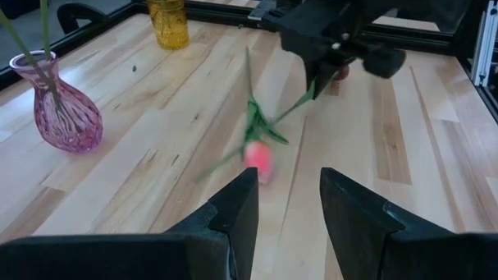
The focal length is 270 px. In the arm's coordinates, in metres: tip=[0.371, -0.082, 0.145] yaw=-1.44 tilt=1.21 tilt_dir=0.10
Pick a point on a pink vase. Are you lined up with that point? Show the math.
Pink vase: at (68, 119)
Where the gripper would land, going straight down: below the picture
Offset right in the picture ≈ -0.210 m
Offset up in the picture ≈ 0.151 m
Picture right, in the arm's axes = (cos(yaw), sin(yaw)) = (cos(-1.44), sin(-1.44)) = (0.130, -0.991)
Picture up, in the arm's axes = (-sin(yaw), cos(yaw)) = (0.991, 0.130)
Move = offset right · picture right + offset up · picture up = -0.210 · (0.130, -0.991) + 0.151 · (0.991, 0.130) = (0.122, 0.228) m
New position = tip + move = (0.371, -0.082) + (0.122, 0.228) = (0.493, 0.146) m
Distance to move = √(0.122² + 0.228²) = 0.259 m
Lined up (within 0.02 m)? 0.259 ≥ 0.02, so no
